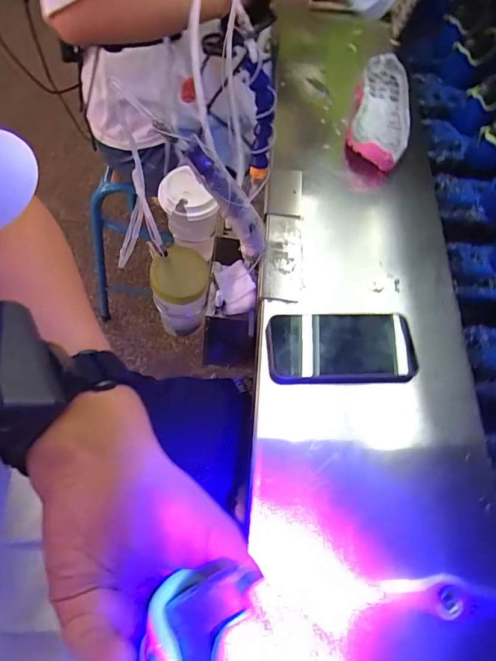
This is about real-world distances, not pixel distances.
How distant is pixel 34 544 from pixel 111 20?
543 millimetres

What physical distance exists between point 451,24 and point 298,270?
74.3 centimetres

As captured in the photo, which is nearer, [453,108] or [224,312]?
[224,312]

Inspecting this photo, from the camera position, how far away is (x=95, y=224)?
3.788 ft

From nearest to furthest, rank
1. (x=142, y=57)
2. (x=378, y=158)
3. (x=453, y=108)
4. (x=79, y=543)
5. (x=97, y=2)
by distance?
(x=79, y=543)
(x=97, y=2)
(x=378, y=158)
(x=142, y=57)
(x=453, y=108)

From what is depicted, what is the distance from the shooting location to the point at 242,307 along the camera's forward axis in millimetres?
552

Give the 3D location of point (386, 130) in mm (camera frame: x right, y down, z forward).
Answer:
(227, -328, 702)

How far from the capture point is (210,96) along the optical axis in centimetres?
55.8

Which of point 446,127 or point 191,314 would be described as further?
point 446,127

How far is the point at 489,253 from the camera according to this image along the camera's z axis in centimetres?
64.4

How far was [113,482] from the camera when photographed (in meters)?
0.213

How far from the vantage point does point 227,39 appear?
0.496 meters

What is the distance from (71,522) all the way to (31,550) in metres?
0.160

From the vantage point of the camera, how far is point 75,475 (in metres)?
0.214

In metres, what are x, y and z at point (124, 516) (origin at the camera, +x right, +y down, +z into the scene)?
(-0.060, 0.091, 0.209)

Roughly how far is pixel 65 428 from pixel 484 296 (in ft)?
1.911

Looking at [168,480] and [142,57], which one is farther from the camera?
[142,57]

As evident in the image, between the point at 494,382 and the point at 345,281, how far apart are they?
0.228 meters

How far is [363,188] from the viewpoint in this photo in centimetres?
66.3

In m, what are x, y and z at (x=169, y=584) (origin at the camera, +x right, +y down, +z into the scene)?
(-0.039, 0.126, 0.212)

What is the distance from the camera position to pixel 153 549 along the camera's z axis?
20.8cm

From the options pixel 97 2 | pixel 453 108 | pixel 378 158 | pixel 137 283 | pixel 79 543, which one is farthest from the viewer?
pixel 137 283

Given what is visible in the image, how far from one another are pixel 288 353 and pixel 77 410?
0.272m
